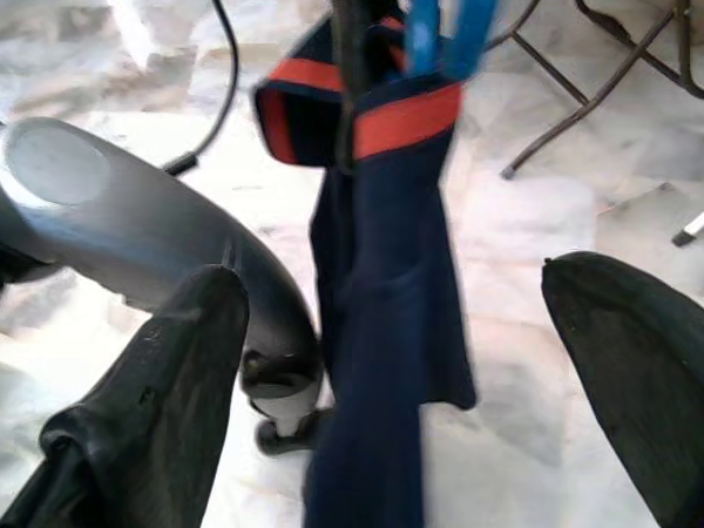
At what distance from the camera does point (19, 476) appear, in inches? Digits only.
32.4
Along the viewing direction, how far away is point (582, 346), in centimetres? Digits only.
8.8
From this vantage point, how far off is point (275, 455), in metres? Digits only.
0.792
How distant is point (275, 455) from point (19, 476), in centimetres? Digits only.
46.1
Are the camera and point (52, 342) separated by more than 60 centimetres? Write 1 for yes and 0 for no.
1
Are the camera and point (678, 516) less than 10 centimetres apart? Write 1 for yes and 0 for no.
1
